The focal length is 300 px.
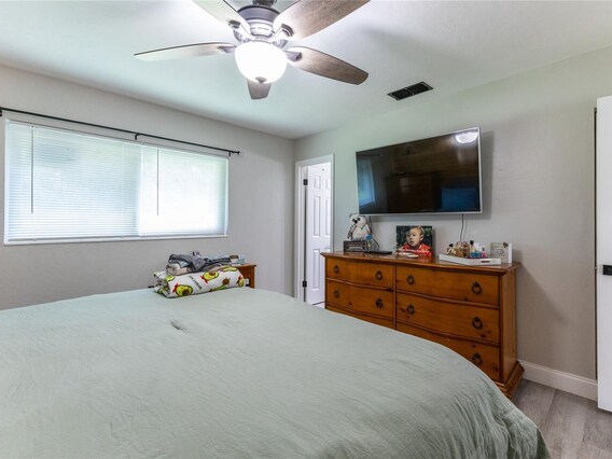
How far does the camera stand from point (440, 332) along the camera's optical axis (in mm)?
2257

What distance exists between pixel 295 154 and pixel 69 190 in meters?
2.63

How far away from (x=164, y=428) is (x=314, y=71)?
1.83 metres

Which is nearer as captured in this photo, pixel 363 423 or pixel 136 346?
pixel 363 423

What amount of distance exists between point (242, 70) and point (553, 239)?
2458 millimetres

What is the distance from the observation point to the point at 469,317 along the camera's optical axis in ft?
6.95

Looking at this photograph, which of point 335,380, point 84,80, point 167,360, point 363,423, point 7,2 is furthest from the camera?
point 84,80

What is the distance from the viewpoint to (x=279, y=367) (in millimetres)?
998

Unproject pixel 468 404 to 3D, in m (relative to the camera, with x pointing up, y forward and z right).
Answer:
(-0.55, 0.93, 0.52)

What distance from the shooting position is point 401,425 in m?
0.78

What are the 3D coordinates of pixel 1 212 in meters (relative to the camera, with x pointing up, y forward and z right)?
(0.13, 2.43, -2.33)

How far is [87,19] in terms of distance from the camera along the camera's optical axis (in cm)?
187

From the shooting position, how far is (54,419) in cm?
76

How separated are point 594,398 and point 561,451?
2.47 ft

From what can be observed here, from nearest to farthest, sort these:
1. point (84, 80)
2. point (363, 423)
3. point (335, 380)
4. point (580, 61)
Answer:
point (363, 423) → point (335, 380) → point (580, 61) → point (84, 80)

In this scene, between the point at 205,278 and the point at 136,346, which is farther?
the point at 205,278

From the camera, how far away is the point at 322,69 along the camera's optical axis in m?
1.78

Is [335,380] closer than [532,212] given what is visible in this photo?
Yes

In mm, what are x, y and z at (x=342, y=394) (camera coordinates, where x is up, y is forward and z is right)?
(-467, 848, 104)

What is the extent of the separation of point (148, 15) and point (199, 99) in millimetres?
1191

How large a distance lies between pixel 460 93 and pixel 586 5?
109 cm

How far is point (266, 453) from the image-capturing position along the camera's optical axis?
2.13ft

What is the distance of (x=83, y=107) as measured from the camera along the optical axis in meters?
2.75
